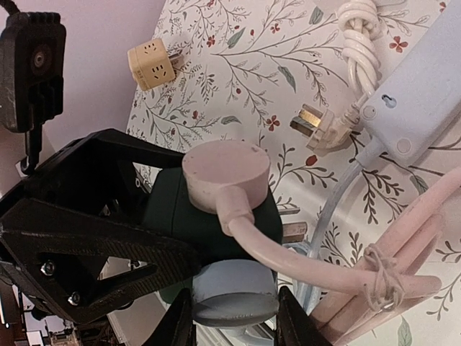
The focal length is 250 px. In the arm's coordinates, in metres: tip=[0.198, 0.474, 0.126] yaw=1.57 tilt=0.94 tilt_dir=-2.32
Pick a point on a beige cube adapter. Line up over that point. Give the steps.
Beige cube adapter: at (151, 66)
Where the gripper would land: (234, 298)
Error right in the image ≈ -0.215 m
Error up in the image ≈ 0.238 m
Image right, in the arm's axes = (cos(yaw), sin(yaw)) = (cos(1.57), sin(1.57)) = (0.001, 1.000)
Image up, in the arm's axes = (-sin(yaw), cos(yaw)) = (-1.000, 0.001)
Move = error right · image right + error up · image up = -0.215 · (0.001, 1.000) + 0.238 · (-1.000, 0.001) = (-0.238, -0.215) m
Target = tip + move = (0.198, 0.474) + (-0.238, -0.215) = (-0.040, 0.259) m
Distance to move = √((-0.238)² + (-0.215)²) = 0.321 m
Lined up before the move (within 0.02 m)? 0.321 ≥ 0.02, so no
